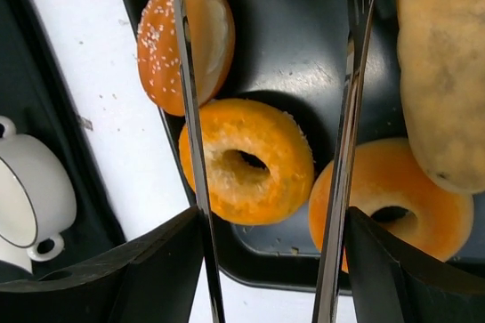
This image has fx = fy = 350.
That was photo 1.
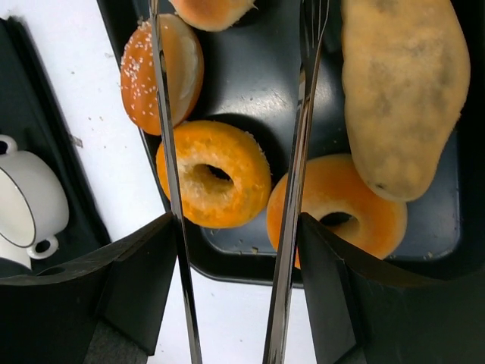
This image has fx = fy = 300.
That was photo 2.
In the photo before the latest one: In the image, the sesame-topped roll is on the left.
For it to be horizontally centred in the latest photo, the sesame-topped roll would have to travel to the right.
